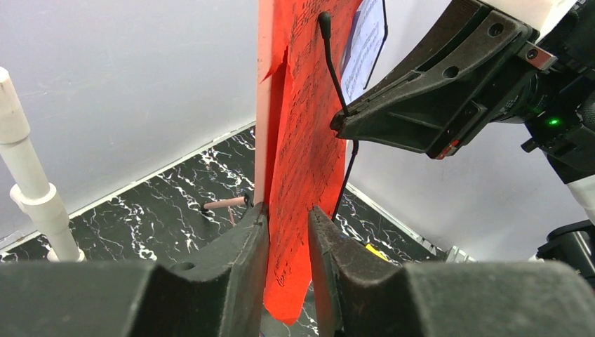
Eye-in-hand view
Query: How far away is the paper @ (x=309, y=171) from the hand's fingertips?
Result: 52 mm.
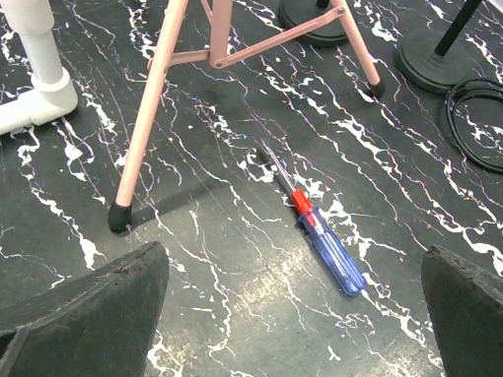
Query: How far away is the tripod leg @ (x=140, y=137) from the hand's fingertips?
Result: 260 mm.
